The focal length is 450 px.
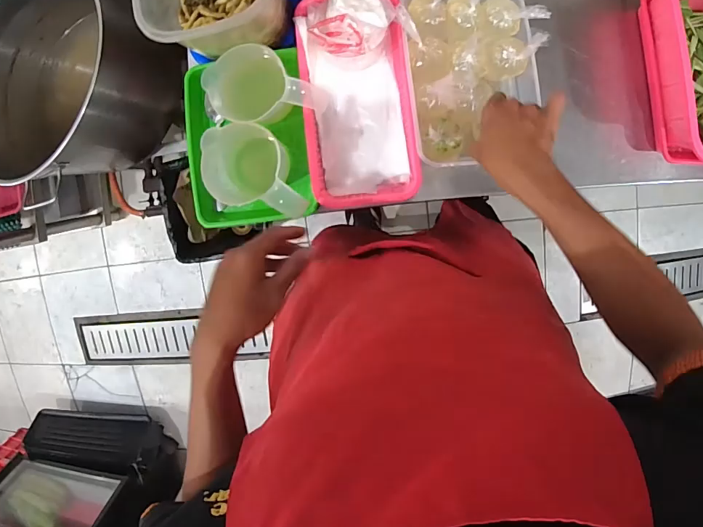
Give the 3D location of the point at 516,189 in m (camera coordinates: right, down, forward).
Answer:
(0.161, -0.072, 0.413)

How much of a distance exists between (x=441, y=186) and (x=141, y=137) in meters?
0.667

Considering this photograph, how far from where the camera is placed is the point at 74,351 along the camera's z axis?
1.710 m

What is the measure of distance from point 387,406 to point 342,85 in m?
0.453

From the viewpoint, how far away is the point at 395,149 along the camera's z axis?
58.7 centimetres

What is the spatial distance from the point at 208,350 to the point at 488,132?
35.1 cm

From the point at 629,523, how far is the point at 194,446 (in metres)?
0.377

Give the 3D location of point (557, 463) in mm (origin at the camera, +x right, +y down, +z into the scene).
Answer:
(97, 97, 182)

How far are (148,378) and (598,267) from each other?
1.800m

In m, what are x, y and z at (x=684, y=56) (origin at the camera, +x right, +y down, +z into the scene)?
(0.443, -0.281, 0.428)

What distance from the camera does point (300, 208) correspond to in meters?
0.546

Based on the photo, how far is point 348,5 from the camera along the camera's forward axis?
43.8cm

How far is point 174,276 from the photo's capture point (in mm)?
1556

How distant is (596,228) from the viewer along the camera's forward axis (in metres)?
0.376

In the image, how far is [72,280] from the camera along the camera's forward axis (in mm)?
1640

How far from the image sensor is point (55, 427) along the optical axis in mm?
1535

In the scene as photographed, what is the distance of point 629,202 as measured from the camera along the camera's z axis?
1.464 m
